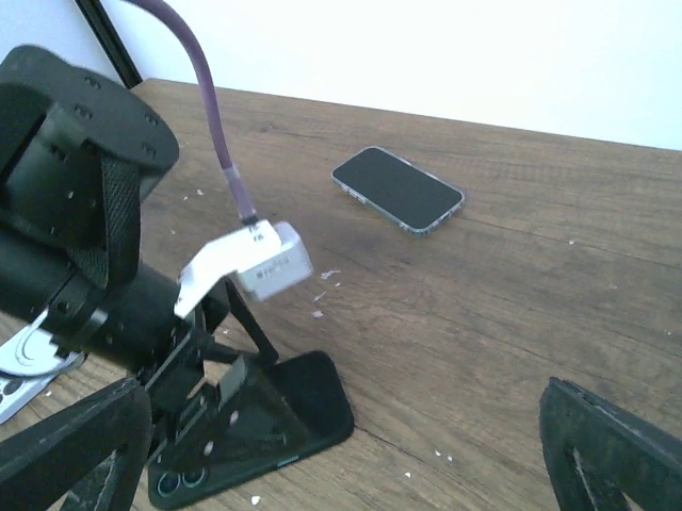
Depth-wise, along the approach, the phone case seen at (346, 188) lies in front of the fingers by 38.6 cm.
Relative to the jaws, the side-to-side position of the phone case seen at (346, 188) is 0.2 cm to the right.
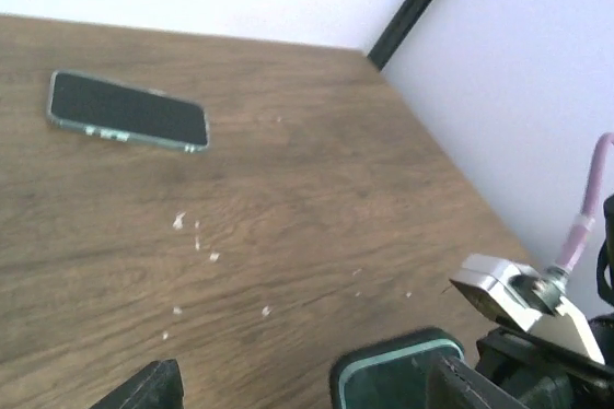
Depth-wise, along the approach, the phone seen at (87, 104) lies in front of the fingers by 34.3 cm.
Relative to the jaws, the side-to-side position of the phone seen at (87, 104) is 20.4 cm to the left.
